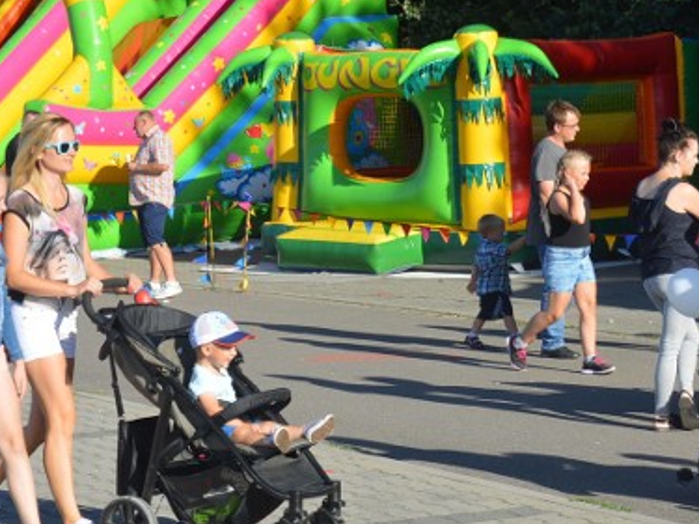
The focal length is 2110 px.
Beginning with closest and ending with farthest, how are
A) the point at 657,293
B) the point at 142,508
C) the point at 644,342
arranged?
the point at 142,508 → the point at 657,293 → the point at 644,342

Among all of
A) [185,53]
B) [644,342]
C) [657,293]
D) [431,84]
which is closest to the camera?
[657,293]

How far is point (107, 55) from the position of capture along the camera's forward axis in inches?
853

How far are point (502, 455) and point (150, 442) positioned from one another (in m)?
2.76

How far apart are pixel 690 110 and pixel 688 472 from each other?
12.4 m

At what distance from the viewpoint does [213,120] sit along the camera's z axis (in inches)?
888

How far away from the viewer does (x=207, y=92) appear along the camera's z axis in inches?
887

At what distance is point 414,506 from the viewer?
358 inches

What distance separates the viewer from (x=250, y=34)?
2281cm

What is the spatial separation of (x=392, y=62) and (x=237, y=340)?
1145 centimetres

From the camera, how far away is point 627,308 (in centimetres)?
1638

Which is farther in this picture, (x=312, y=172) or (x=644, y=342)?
(x=312, y=172)

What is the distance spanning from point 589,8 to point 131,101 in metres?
6.03

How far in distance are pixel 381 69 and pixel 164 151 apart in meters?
2.72

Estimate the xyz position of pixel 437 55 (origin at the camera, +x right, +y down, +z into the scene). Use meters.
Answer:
(0.79, -1.86, 18.96)

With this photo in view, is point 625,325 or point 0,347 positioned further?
point 625,325

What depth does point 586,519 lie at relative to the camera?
28.8 ft

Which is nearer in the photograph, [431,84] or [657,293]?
[657,293]

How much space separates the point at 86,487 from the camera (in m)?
9.58

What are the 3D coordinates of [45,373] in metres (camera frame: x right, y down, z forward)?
(-1.17, 0.43, 8.12)

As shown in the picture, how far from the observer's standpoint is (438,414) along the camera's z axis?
11.7m

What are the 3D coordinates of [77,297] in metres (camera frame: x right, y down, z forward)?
(-1.04, 0.14, 8.08)

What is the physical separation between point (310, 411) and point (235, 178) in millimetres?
10105
